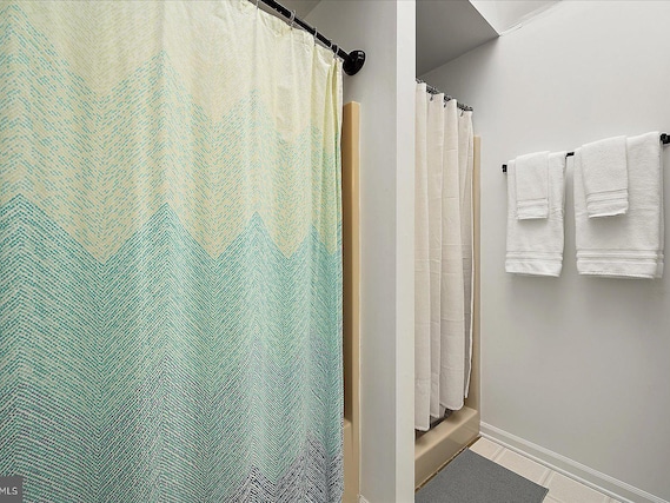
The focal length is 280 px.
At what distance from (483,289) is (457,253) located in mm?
403

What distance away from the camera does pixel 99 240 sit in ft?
1.89

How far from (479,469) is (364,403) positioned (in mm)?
771

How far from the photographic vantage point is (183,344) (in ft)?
2.25

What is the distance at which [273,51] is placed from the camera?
0.88 metres

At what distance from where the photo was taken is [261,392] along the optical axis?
818 millimetres

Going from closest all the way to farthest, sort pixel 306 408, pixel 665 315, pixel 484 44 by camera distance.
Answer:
pixel 306 408 < pixel 665 315 < pixel 484 44

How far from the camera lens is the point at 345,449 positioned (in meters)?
1.07

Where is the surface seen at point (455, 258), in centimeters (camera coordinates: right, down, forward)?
(60, 4, 146)

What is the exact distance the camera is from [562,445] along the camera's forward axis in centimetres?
140

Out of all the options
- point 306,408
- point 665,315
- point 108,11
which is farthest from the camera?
point 665,315

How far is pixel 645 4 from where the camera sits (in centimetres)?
120

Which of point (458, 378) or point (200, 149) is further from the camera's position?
point (458, 378)

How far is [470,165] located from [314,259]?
3.76 feet

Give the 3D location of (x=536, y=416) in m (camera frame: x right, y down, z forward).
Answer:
(1.01, 0.83, 1.48)

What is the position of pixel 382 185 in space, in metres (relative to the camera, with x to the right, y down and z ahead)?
(0.17, -0.25, 1.06)

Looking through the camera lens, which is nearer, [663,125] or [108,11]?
[108,11]

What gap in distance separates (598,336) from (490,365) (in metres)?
0.52

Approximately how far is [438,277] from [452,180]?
50 centimetres

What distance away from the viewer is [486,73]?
1.66 meters

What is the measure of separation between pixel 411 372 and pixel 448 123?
4.02 ft

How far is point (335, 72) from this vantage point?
3.39 feet

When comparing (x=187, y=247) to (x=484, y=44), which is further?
(x=484, y=44)
